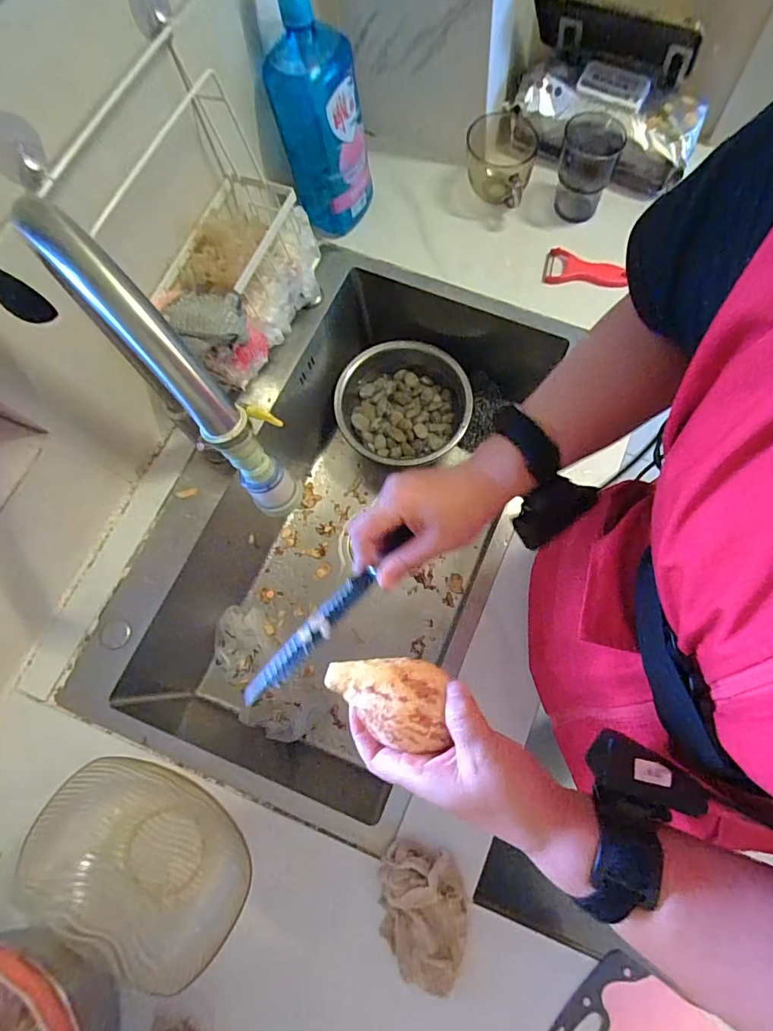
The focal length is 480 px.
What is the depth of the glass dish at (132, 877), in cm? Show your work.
Edges: (42, 808), (233, 929)
Actual span ~ 24.1 cm
Span in pixels = sqrt((233 - 42)**2 + (929 - 808)**2) = 226 px
Depth = focal length * actual span / span in pixels = 480 * 24.1 / 226 = 51.2 cm
